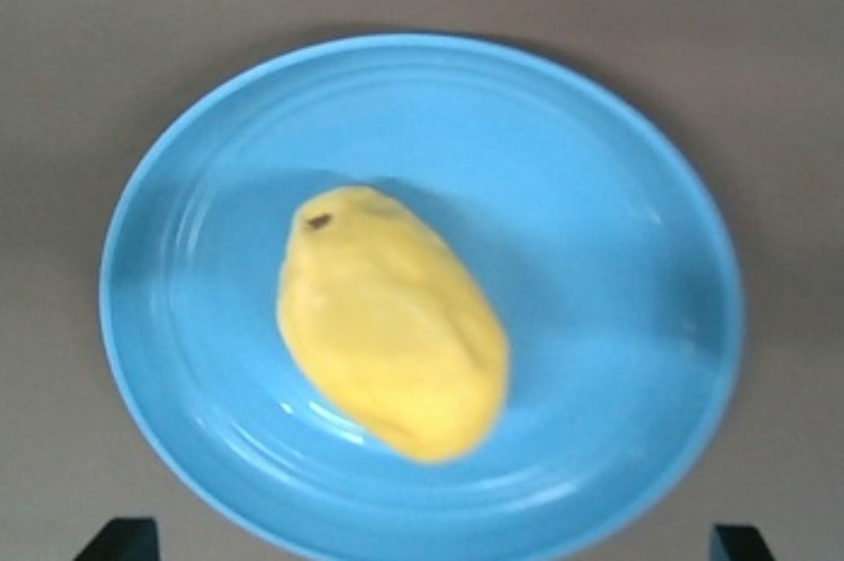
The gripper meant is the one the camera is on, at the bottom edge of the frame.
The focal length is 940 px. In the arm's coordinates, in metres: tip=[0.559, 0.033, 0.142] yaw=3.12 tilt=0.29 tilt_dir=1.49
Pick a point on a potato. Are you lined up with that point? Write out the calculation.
Potato: pixel (390, 322)
Where the gripper would land: (470, 225)
Offset right in the image ≈ -0.020 m
Offset up in the image ≈ -0.008 m
Image right, in the arm's axes = (cos(yaw), sin(yaw)) = (cos(3.12), sin(3.12)) = (-1.000, 0.022)
Image up, in the arm's axes = (-sin(yaw), cos(yaw)) = (-0.022, -1.000)
Move = offset right × image right + offset up × image up = -0.020 × (-1.000, 0.022) + (-0.008) × (-0.022, -1.000) = (0.020, 0.008) m
Goal = tip + move = (0.559, 0.033) + (0.020, 0.008) = (0.579, 0.041) m
Length of the move = √(0.020² + 0.008²) = 0.022 m
Lined up (within 0.02 m)? 0.022 ≥ 0.02, so no
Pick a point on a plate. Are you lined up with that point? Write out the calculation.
Plate: pixel (620, 250)
Where the gripper would land: (470, 225)
Offset right in the image ≈ 0.046 m
Offset up in the image ≈ -0.007 m
Image right, in the arm's axes = (cos(yaw), sin(yaw)) = (cos(3.12), sin(3.12)) = (-1.000, 0.022)
Image up, in the arm's axes = (-sin(yaw), cos(yaw)) = (-0.022, -1.000)
Move = offset right × image right + offset up × image up = 0.046 × (-1.000, 0.022) + (-0.007) × (-0.022, -1.000) = (-0.046, 0.008) m
Goal = tip + move = (0.559, 0.033) + (-0.046, 0.008) = (0.513, 0.041) m
Length of the move = √((-0.046)² + 0.008²) = 0.047 m
Lined up (within 0.02 m)? 0.047 ≥ 0.02, so no
